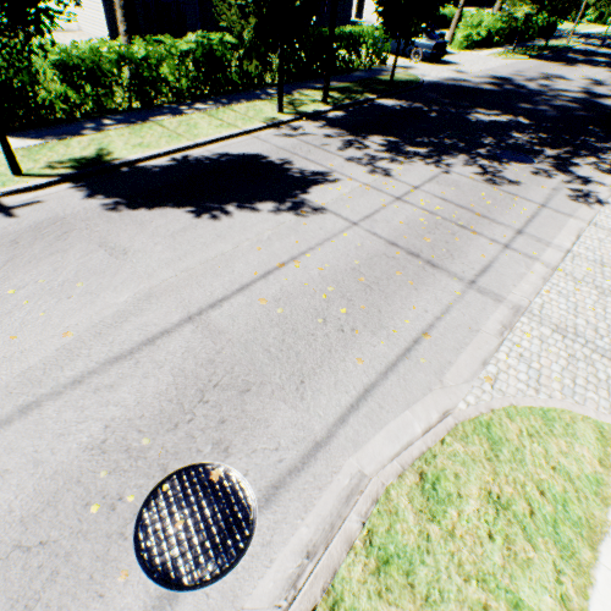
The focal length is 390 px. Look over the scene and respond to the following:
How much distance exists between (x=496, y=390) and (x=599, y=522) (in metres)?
1.73

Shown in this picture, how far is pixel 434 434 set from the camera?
184 inches

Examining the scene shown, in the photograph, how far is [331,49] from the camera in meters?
13.3

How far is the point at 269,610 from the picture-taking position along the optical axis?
3.43 metres

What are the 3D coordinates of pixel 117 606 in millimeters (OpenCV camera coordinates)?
(-1569, 2526, 3382)

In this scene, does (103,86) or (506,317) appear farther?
(103,86)

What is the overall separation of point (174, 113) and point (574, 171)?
12.5 meters

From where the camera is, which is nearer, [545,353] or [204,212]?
[545,353]

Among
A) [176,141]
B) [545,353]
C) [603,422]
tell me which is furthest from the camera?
[176,141]

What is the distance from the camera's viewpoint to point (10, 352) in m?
5.21

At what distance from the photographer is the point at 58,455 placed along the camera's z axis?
4.27 metres

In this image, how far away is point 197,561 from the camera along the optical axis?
3656mm

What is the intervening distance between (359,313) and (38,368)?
448 centimetres

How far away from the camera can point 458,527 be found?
3.95 meters

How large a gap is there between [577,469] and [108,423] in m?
5.43

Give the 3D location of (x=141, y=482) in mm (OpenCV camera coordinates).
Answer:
(-1693, 1824, 4130)

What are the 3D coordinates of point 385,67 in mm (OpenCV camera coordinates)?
(4268, -12591, 20304)

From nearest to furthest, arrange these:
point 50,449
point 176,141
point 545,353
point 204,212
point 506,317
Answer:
point 50,449
point 545,353
point 506,317
point 204,212
point 176,141

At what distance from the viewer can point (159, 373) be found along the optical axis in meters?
5.15

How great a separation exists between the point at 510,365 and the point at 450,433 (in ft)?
5.56

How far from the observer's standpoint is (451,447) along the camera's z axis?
4.57 meters

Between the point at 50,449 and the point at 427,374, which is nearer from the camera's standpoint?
the point at 50,449

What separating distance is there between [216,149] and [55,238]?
204 inches
